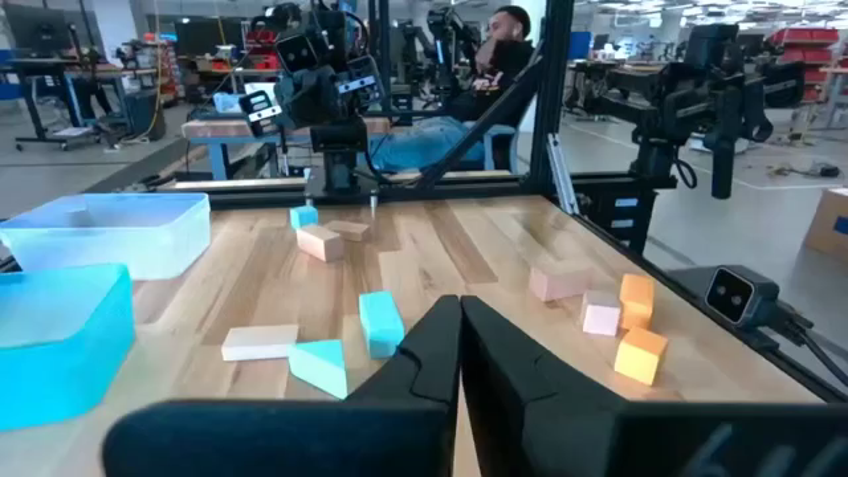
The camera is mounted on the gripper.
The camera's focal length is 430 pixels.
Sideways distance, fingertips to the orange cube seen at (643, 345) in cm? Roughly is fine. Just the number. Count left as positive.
-16

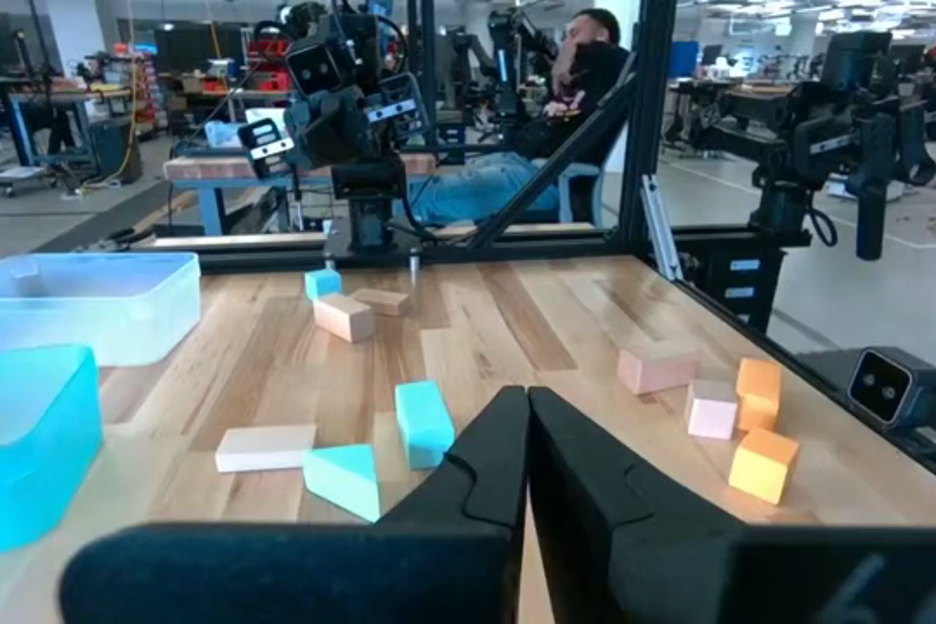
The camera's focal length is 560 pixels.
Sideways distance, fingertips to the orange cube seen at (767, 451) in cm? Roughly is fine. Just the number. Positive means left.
-16

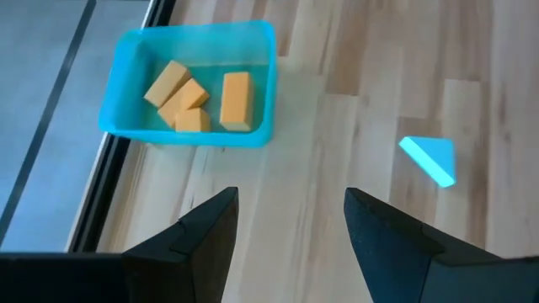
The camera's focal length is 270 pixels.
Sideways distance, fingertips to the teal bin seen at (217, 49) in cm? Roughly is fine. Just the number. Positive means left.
8

